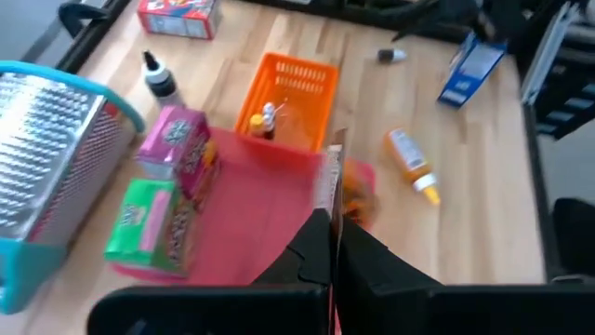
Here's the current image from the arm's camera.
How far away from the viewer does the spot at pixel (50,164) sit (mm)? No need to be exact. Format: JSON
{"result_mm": 308}
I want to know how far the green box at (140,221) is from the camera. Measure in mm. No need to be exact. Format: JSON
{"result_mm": 256}
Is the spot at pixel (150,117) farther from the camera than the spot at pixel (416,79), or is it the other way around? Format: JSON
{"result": "spot at pixel (416,79)"}
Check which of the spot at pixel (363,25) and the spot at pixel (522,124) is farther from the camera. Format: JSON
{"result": "spot at pixel (363,25)"}
